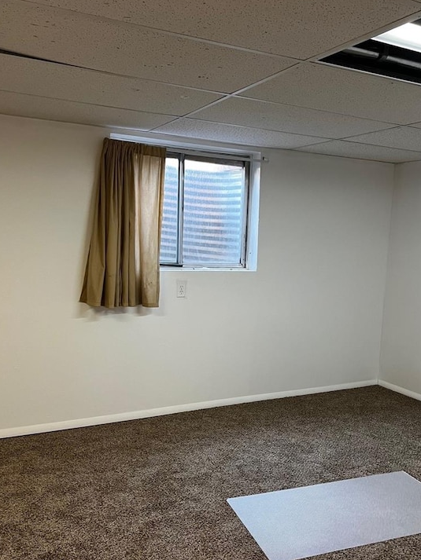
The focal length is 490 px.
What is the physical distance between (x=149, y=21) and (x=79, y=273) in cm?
228

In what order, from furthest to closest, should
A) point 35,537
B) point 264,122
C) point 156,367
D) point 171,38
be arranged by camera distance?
point 156,367
point 264,122
point 35,537
point 171,38

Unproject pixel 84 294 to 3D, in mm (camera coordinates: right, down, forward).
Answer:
(-926, 111, 3609)

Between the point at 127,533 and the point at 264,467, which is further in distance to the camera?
the point at 264,467

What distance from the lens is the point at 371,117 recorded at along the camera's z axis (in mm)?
2830

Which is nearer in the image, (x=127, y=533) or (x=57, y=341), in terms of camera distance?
(x=127, y=533)

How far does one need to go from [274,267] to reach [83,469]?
7.54 ft

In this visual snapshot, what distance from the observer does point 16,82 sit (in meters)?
2.42

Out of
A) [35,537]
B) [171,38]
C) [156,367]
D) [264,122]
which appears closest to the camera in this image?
[171,38]

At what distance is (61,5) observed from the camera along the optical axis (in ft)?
5.09

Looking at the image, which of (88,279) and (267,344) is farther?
(267,344)

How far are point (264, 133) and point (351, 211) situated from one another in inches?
60.6

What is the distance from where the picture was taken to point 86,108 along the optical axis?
2.97 meters

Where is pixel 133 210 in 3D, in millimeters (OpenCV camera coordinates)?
(-569, -516, 3638)

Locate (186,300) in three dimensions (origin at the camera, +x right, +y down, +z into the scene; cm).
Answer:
(-19, 17, 404)

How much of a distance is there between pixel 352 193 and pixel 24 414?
3.40m

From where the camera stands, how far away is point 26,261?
3454mm

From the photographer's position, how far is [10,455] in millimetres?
3191

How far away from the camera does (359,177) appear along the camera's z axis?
4639 millimetres

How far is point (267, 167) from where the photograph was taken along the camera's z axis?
4219mm

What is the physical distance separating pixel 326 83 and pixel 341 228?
8.27ft

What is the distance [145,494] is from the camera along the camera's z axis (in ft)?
9.13

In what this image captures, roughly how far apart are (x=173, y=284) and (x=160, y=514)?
1843mm
